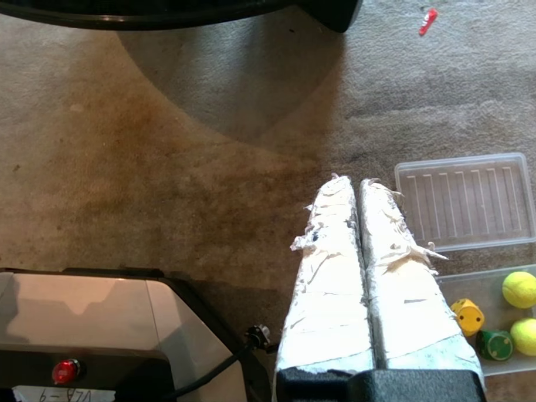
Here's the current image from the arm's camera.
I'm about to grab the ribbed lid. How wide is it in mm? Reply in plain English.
The ribbed lid is approximately 181 millimetres in width.
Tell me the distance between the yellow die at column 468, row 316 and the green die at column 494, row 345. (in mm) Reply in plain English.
The straight-line distance between the yellow die at column 468, row 316 and the green die at column 494, row 345 is 67 millimetres.
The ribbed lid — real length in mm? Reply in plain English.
The length of the ribbed lid is about 258 millimetres.
